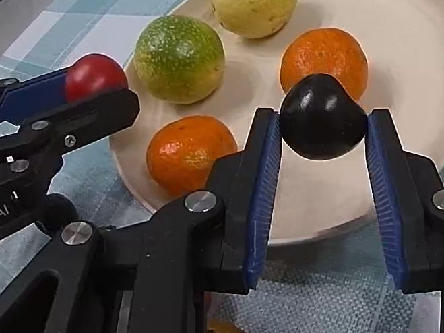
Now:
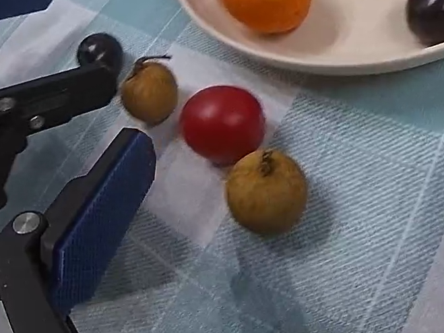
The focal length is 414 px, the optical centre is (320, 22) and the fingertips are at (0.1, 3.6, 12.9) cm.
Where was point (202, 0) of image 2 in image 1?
[135, 163]
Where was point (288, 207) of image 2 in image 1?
out of view
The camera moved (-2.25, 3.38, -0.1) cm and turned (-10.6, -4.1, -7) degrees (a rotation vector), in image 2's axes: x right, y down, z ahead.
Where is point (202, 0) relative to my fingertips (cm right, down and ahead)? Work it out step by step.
Match in image 1: (135, 163)
Lens distortion: too large to triangulate
Estimated depth ≈ 19.3 cm
Right of the camera ≈ -5.7 cm
Down from the camera ≈ -1.1 cm
From the fingertips = (right, down, depth) - fingertips = (-5.7, -1.1, 19.3) - (0.1, 3.6, 12.9) = (-5.8, -4.7, 6.4) cm
Would closing now pinch that exact spot? no
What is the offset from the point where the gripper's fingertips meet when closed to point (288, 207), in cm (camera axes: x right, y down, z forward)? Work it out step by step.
Match in image 1: out of view, so can't triangulate
Estimated depth ≈ 11.5 cm
Right of the camera ≈ -1.0 cm
Down from the camera ≈ 5.5 cm
From the fingertips = (right, down, depth) - fingertips = (-1.0, 5.5, 11.5) - (0.1, 3.6, 12.9) = (-1.1, 1.9, -1.4) cm
Would closing now pinch that exact spot? maybe
